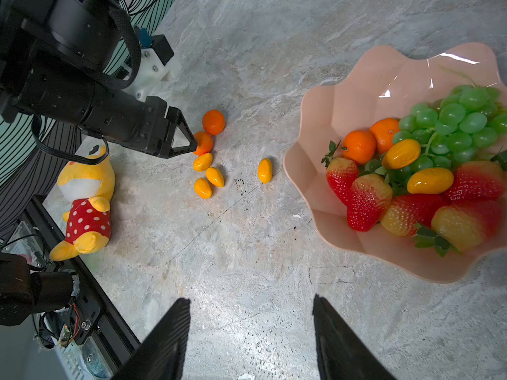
fingertips—the fruit bowl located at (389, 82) distance?
~0.315 m.
